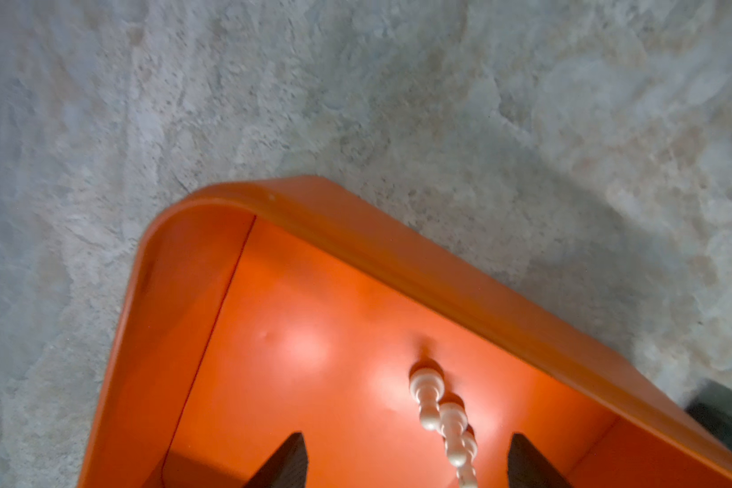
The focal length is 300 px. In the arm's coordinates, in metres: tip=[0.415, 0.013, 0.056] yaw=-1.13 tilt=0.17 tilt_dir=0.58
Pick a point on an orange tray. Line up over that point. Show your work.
Orange tray: at (288, 303)
Where the gripper would land: (405, 365)
Offset right in the picture ≈ -0.049 m
Offset up in the picture ≈ 0.028 m
Picture right, in the arm's axes = (cos(yaw), sin(yaw)) = (cos(-1.13), sin(-1.13)) = (0.427, -0.904)
Picture up, in the arm's axes = (-sin(yaw), cos(yaw)) = (0.904, 0.427)
Move = offset right × picture right + offset up × picture up = -0.049 × (0.427, -0.904) + 0.028 × (0.904, 0.427) = (0.004, 0.056) m
Goal = tip + move = (0.415, 0.013) + (0.004, 0.056) = (0.419, 0.069) m
Distance to move = √(0.004² + 0.056²) = 0.056 m
Already lined up (within 0.02 m)? 0.056 ≥ 0.02, so no
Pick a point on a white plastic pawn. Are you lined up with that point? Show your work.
White plastic pawn: at (425, 382)
Where the gripper would land: (405, 365)
Offset right in the picture ≈ 0.008 m
Offset up in the picture ≈ -0.004 m
Picture right, in the arm's axes = (cos(yaw), sin(yaw)) = (cos(-1.13), sin(-1.13)) = (0.427, -0.904)
Picture up, in the arm's axes = (-sin(yaw), cos(yaw)) = (0.904, 0.427)
Move = offset right × picture right + offset up × picture up = 0.008 × (0.427, -0.904) + (-0.004) × (0.904, 0.427) = (0.000, -0.009) m
Goal = tip + move = (0.415, 0.013) + (0.000, -0.009) = (0.415, 0.004) m
Distance to move = √(0.000² + (-0.009)²) = 0.009 m
Lined up (within 0.02 m)? 0.009 < 0.02, so yes
